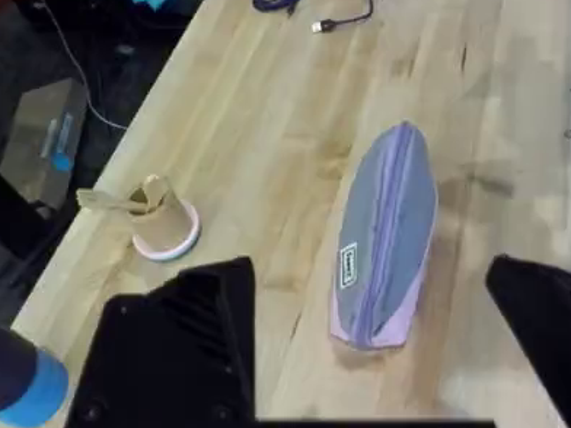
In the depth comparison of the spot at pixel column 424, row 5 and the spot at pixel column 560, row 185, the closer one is the spot at pixel column 560, row 185.
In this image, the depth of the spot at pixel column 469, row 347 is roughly 18.7 inches.
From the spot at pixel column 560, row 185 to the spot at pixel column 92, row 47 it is 88.6 inches.
